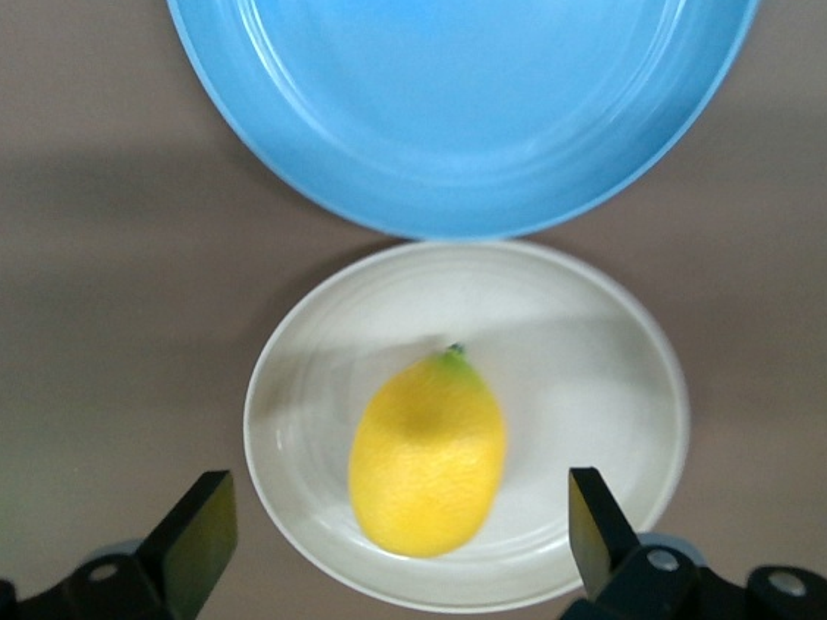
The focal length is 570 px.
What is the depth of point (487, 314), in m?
0.25
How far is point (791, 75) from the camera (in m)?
0.23
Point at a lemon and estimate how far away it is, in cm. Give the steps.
Position in the image: (428, 447)
Edges: (354, 509), (500, 412)
Size in pixels = sqrt((500 - 354)^2 + (509 - 412)^2) = 175 px
Physical size ≈ 7.3 cm
Depth = focal length * physical size / size in pixels = 570 * 7.3 / 175 = 23.8 cm
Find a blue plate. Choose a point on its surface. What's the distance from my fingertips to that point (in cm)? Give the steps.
Where the fingertips would meet: pixel (403, 477), depth ≈ 16.4 cm
Blue plate: pixel (447, 76), depth ≈ 22.0 cm
Forward = object depth - fingertip depth = 22.0 - 16.4 = 5.6 cm
Right of the fingertips ≈ 1.4 cm
Down from the fingertips ≈ -13.5 cm
Total distance = sqrt(forward^2 + right^2 + down^2) = sqrt(5.6^2 + 1.4^2 + (-13.5)^2) = 14.7 cm
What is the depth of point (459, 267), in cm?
24.2
